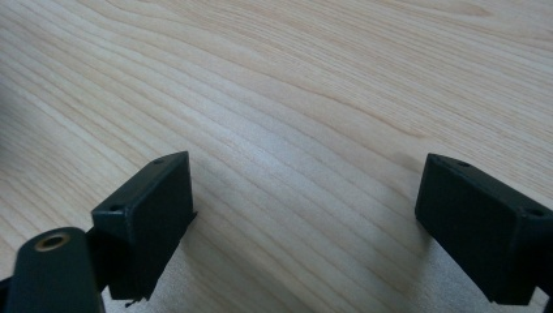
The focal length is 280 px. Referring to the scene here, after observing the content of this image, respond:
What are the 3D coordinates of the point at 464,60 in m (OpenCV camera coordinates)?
(0.090, -0.046, 0.135)

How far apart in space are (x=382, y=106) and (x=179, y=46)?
101 mm

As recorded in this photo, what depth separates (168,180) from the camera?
0.250 ft

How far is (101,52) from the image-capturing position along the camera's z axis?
0.139m

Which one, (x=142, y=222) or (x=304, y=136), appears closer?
(x=142, y=222)

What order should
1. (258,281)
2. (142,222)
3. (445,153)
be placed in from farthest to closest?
(445,153) > (258,281) > (142,222)

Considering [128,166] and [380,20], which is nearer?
[128,166]

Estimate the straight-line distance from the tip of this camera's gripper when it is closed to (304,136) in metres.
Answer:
0.015

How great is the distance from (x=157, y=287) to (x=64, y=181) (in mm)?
56

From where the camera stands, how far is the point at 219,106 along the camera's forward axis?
123 millimetres

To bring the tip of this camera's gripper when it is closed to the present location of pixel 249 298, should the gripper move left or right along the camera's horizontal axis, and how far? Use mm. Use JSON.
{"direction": "left", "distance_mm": 17}

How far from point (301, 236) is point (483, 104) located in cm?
9.9

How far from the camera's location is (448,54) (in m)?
0.137

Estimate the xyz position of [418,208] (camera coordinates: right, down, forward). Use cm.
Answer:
(5.0, 1.8, 10.0)

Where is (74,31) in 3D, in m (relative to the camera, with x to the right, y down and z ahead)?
(-0.104, -0.065, 0.146)

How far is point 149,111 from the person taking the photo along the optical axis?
122 millimetres

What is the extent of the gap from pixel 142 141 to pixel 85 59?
6.0 cm

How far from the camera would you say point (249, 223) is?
9.9 centimetres

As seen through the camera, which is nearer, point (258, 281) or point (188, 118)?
point (258, 281)

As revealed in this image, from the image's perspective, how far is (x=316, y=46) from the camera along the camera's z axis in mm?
139

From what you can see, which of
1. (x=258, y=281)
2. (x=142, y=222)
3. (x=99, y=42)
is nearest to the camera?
(x=142, y=222)

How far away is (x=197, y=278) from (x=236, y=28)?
4.70 inches

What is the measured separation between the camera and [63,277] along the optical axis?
49mm

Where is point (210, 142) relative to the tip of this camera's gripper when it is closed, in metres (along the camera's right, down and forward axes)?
(-0.035, -0.012, 0.002)

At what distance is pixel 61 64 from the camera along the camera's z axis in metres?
0.135

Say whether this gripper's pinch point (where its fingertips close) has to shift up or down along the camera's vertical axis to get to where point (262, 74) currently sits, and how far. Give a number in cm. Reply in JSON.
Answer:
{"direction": "up", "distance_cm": 4.4}

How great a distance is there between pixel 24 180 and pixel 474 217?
148mm
